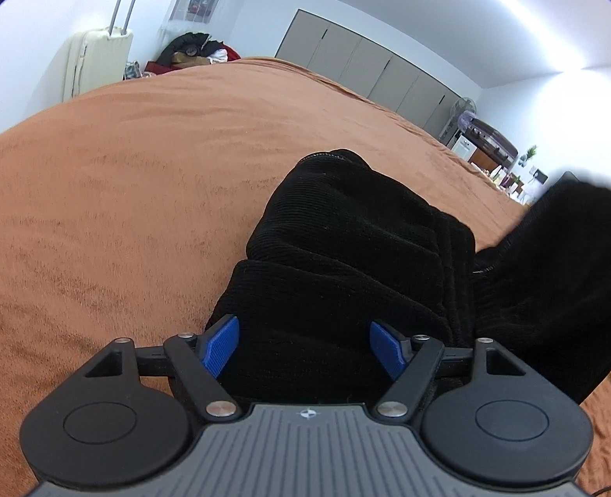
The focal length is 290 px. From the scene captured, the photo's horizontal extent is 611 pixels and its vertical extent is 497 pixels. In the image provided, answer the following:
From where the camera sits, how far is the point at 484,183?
1.276 metres

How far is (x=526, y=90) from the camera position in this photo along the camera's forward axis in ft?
6.627

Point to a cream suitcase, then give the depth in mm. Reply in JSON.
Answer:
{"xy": [97, 60], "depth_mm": 1012}

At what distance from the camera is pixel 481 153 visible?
6.857ft

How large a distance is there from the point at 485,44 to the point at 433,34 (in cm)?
61.4

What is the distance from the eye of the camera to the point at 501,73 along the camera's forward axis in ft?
7.378

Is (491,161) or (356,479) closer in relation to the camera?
(356,479)

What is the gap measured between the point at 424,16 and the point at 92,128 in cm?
325.7

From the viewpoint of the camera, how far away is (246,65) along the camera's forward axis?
31.72 inches

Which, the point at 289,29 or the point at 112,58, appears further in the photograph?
the point at 289,29

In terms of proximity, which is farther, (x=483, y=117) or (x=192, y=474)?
(x=483, y=117)

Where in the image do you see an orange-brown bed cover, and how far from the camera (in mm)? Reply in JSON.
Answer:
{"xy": [130, 181], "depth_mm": 220}

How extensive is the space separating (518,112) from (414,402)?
324.2 centimetres

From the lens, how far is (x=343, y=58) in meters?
2.925

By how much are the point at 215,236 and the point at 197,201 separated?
4.4 centimetres

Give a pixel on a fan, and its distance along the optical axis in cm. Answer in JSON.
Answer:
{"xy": [462, 115], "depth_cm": 260.5}

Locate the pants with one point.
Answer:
[560,260]

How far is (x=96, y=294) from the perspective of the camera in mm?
141

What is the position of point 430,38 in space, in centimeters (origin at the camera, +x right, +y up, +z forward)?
(138.5, 237.1, 244.7)

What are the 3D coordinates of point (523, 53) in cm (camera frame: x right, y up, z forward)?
(203.9, 185.2, 169.7)

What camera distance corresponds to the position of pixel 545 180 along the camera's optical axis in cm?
164.6
